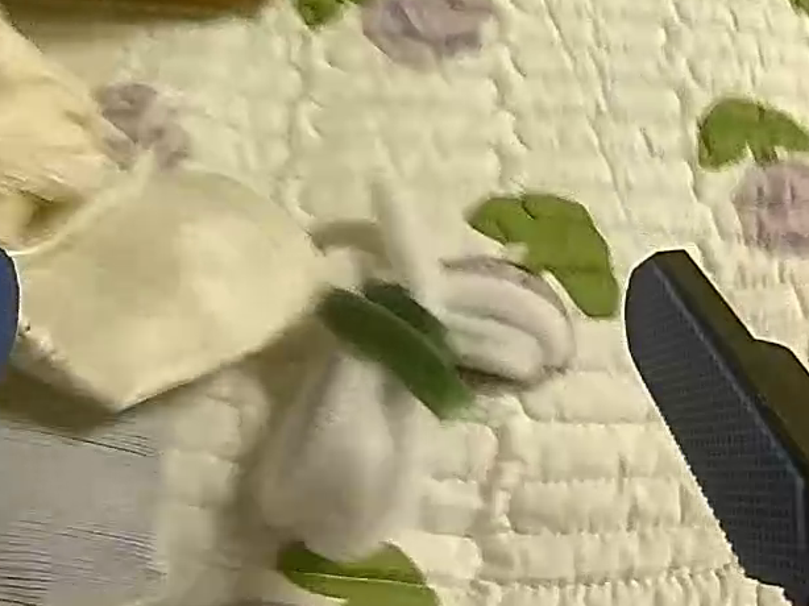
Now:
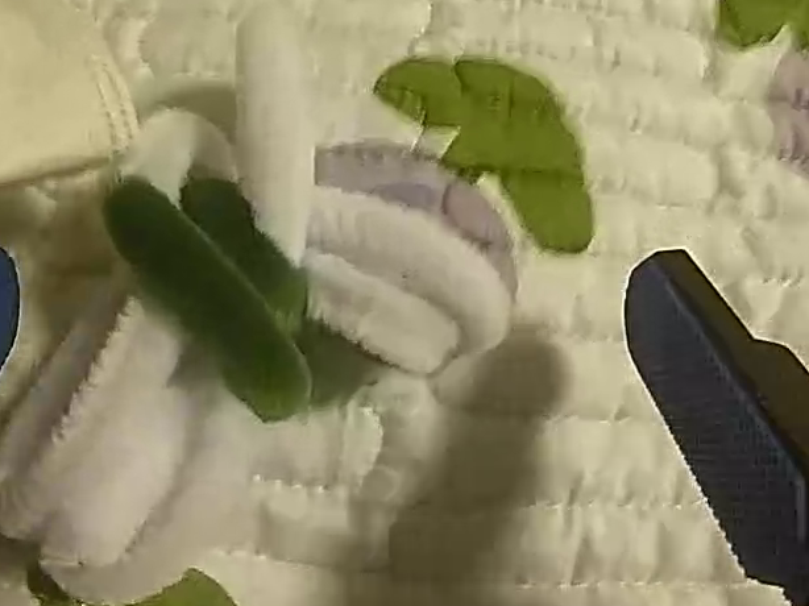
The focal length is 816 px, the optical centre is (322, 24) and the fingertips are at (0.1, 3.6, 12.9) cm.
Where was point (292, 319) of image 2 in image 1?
[446, 352]
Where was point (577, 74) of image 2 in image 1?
[602, 198]
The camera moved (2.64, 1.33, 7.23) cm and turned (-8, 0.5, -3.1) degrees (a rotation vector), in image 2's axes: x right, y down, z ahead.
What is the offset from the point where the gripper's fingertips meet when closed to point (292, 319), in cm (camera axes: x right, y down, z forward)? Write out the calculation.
In image 1: (446, 352)
Lens distortion: too large to triangulate
Depth ~ 10.2 cm
Right of the camera ~ -0.4 cm
Down from the camera ~ 3.9 cm
From the fingertips = (right, down, depth) - fingertips = (-0.4, 3.9, 10.2) - (0.1, 3.6, 12.9) = (-0.5, 0.3, -2.7) cm
Between the fingers? maybe
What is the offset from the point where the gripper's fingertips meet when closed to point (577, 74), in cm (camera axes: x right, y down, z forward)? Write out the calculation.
In image 1: (602, 198)
Lens distortion: too large to triangulate
Depth ~ 16.0 cm
Right of the camera ~ 5.2 cm
Down from the camera ~ 1.0 cm
From the fingertips = (right, down, depth) - fingertips = (5.2, 1.0, 16.0) - (0.1, 3.6, 12.9) = (5.1, -2.6, 3.1) cm
Between the fingers? no
